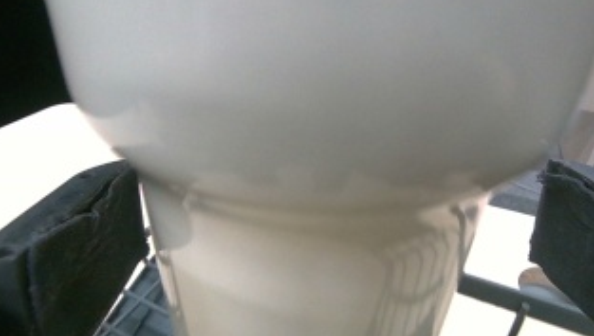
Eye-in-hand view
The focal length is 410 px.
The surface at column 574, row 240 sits 0.08 m from the camera.
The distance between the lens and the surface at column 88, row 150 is 0.42 m.
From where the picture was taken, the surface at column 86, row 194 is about 0.07 m away.
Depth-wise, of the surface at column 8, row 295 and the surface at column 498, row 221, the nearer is the surface at column 8, row 295.
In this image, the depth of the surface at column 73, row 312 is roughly 0.07 m.
